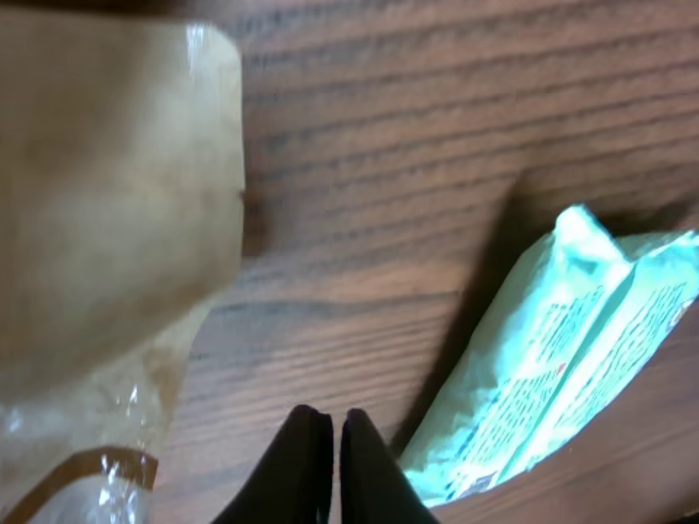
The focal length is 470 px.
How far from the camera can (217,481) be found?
0.148 m

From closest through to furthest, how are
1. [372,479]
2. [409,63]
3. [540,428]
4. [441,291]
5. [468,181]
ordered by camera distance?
[372,479] < [409,63] < [468,181] < [441,291] < [540,428]

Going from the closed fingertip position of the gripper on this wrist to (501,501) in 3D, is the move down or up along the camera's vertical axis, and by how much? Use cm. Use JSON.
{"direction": "down", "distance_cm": 9.3}

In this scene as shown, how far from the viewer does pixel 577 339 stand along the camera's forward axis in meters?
0.133

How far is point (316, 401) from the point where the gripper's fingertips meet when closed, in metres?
0.047

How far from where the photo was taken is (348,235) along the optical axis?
0.108 meters

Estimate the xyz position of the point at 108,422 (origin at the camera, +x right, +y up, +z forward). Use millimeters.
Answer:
(-44, -29, 84)

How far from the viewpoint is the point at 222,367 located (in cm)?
11.8

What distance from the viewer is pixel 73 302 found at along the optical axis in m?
0.076

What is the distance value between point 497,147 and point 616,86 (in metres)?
0.032

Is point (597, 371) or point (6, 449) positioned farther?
point (597, 371)

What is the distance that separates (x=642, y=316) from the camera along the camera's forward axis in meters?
0.137

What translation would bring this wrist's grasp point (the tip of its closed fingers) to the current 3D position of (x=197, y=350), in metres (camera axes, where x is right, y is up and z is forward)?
(-0.031, 0.013, 0.016)

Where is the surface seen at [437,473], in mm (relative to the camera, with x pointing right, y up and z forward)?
(29, -70, 158)

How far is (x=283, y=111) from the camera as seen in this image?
86 millimetres

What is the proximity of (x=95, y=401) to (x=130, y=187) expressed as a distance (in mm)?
38

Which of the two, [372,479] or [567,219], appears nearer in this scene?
[372,479]

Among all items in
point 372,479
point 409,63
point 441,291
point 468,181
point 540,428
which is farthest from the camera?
point 540,428

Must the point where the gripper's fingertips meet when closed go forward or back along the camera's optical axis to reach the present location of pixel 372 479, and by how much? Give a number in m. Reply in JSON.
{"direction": "back", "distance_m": 0.031}

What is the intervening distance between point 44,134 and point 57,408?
0.043m

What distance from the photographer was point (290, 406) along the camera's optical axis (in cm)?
13.8

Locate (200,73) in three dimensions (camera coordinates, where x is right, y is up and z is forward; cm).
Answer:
(-2.4, 3.1, 7.6)

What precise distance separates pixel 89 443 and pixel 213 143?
2.27 inches

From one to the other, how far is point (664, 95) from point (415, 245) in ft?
0.234

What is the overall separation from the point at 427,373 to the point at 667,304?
7.2 centimetres

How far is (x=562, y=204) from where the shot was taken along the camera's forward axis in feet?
0.423

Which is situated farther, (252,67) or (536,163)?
(536,163)
